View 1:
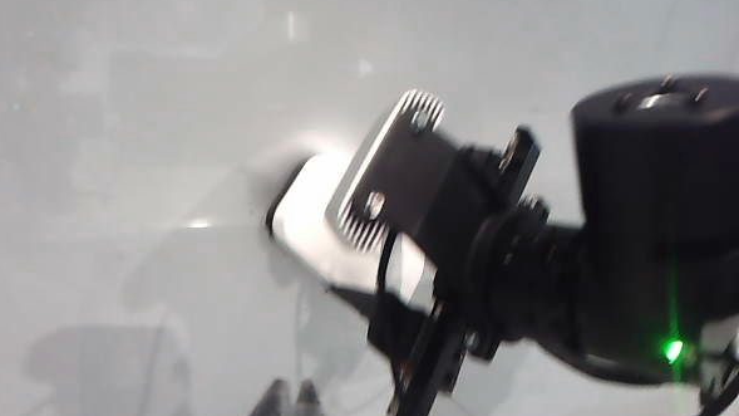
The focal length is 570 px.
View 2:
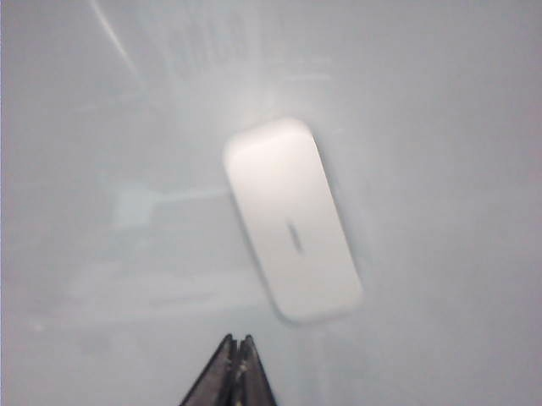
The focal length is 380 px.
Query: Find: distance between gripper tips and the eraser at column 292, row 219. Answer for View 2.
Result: Approximately 17.5 cm.
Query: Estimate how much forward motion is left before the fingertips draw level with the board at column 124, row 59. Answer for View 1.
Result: Approximately 20.8 cm.
